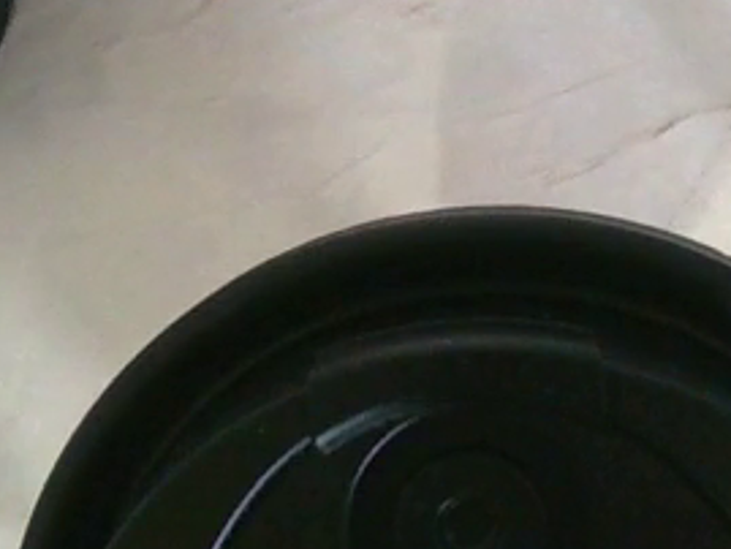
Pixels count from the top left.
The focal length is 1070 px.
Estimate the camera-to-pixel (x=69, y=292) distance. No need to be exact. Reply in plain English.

The estimated depth of pixel (x=69, y=292) from the camera is 11 inches.

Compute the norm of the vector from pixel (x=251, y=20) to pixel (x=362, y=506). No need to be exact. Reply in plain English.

distance from pixel (x=251, y=20) to pixel (x=362, y=506) is roughly 8 inches

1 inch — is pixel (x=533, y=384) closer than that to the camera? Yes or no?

No

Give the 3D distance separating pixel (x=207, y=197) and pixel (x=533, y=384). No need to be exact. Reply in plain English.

The Euclidean distance from pixel (x=207, y=197) to pixel (x=533, y=384) measures 8 inches.

